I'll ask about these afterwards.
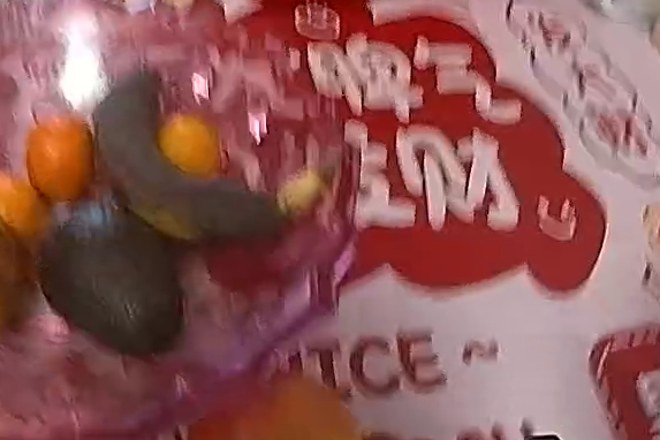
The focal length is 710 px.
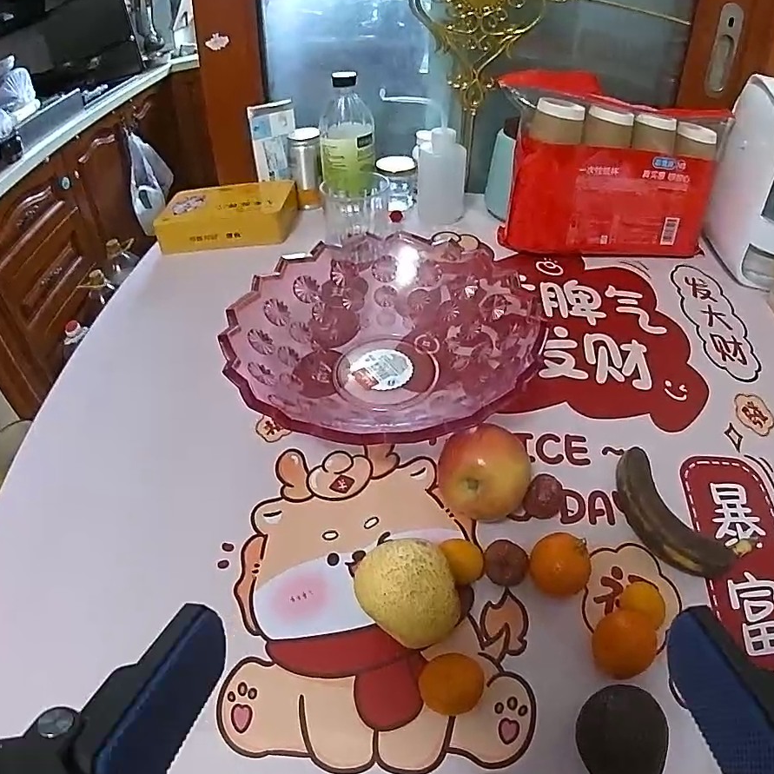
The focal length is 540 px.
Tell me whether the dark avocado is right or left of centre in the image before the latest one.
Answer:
left
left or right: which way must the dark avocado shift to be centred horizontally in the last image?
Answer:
left
